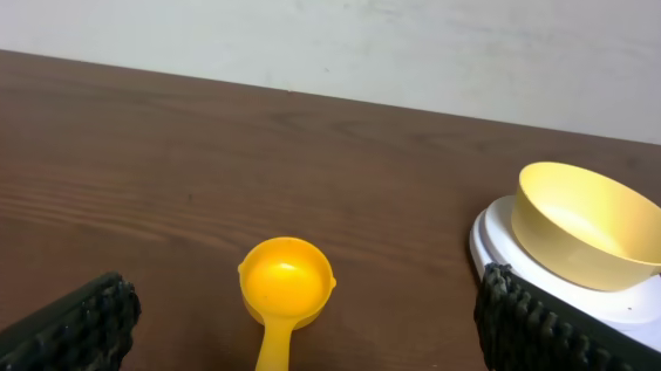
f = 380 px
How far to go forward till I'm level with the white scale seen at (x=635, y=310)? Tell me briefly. 131 millimeters forward.
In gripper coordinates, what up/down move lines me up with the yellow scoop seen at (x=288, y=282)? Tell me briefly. It's 133 millimeters down.
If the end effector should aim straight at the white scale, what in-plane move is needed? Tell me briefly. About 242 millimeters right and 149 millimeters down.
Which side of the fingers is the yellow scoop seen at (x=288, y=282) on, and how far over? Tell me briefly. Approximately 14 millimeters left.
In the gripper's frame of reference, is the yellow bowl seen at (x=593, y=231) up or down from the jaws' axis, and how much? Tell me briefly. Shift 133 millimeters down.
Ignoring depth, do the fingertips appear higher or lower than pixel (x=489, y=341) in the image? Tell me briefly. In the image, the fingertips appear higher than pixel (x=489, y=341).
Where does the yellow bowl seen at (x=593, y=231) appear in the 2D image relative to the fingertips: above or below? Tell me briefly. In the 2D image, the yellow bowl seen at (x=593, y=231) is above the fingertips.
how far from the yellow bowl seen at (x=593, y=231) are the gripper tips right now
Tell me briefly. Around 354 millimeters to the yellow bowl seen at (x=593, y=231).
